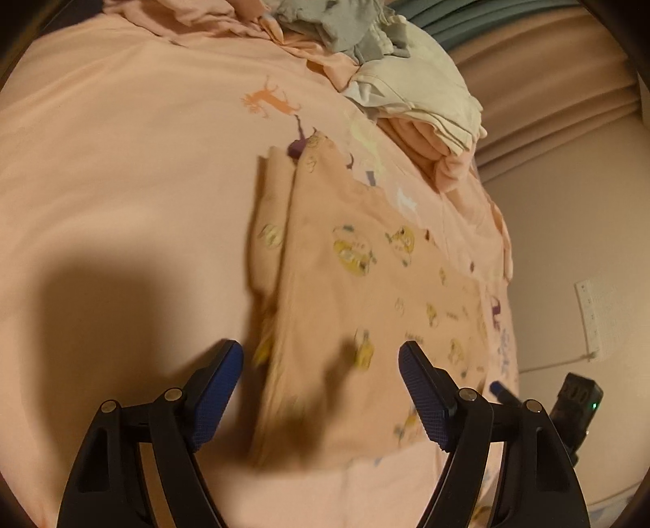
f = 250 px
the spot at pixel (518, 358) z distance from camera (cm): 94.0
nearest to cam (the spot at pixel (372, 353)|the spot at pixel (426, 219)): spot at pixel (372, 353)
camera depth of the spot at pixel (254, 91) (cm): 18.2
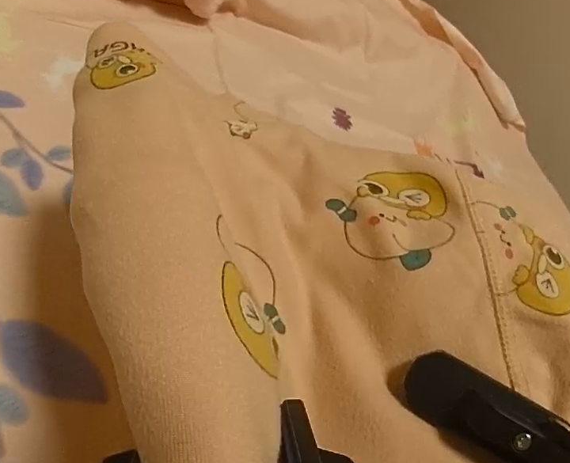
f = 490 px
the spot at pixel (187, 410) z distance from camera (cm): 8.3
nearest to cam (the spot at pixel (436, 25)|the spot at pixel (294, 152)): spot at pixel (294, 152)
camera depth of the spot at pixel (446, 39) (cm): 74.7
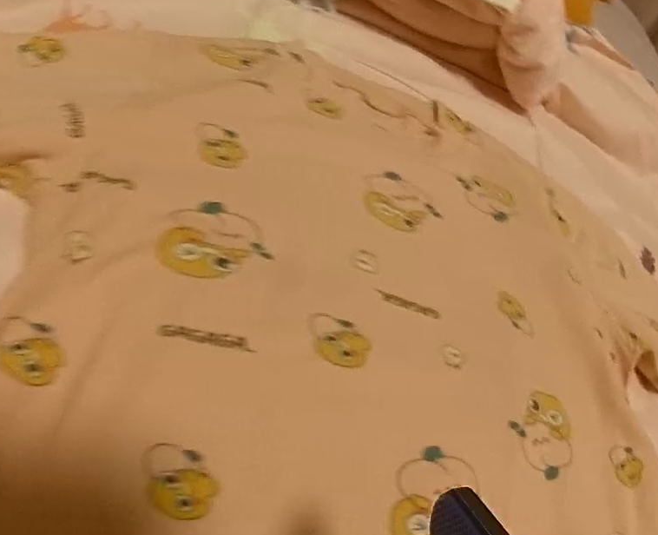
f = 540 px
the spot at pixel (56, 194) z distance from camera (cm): 19.1
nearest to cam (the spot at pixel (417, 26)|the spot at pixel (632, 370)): spot at pixel (632, 370)
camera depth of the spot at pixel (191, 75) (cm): 28.4
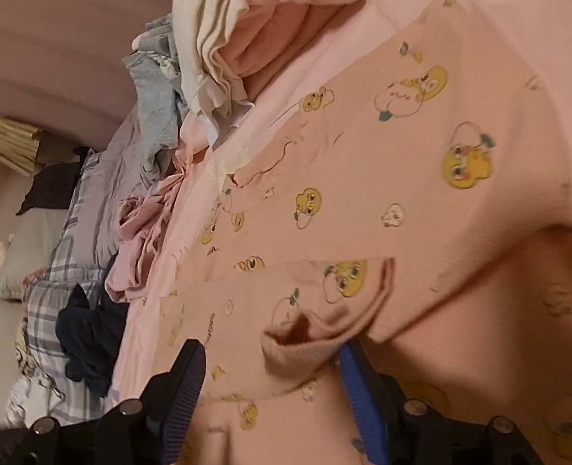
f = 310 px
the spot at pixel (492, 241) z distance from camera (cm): 9.1
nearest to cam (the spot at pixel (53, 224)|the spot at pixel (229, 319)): spot at pixel (229, 319)
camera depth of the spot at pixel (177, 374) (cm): 8.9
